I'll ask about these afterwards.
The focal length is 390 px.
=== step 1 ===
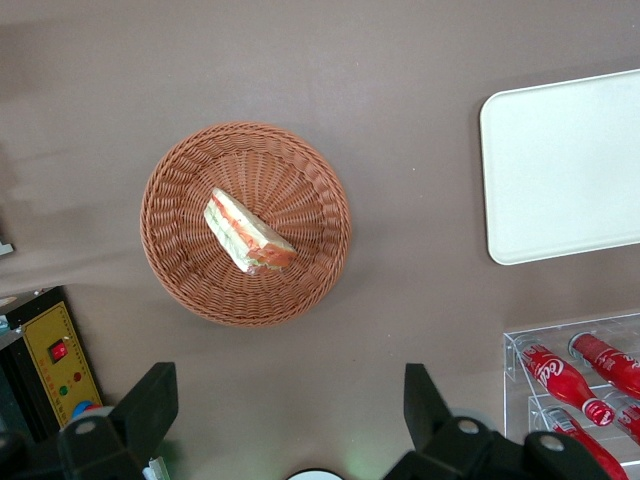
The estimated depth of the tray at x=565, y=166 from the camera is 0.595m.
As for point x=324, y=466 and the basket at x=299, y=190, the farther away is point x=324, y=466.
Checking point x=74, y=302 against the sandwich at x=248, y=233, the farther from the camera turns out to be point x=74, y=302.
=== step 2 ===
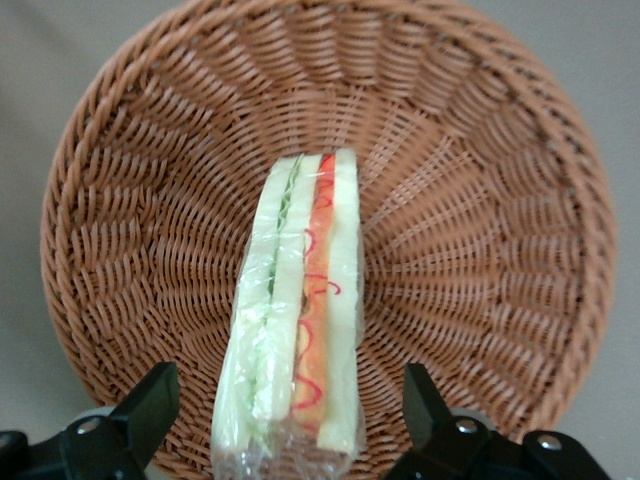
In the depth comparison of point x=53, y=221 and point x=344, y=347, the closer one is point x=344, y=347.
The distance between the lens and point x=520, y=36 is 0.212m.
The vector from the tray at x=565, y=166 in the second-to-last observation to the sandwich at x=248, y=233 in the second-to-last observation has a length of 0.491m.
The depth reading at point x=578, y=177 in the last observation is 0.177m.
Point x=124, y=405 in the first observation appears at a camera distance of 0.116m.
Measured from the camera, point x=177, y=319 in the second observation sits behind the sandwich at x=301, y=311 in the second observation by 0.102m.
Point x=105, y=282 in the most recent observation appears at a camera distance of 0.231m.
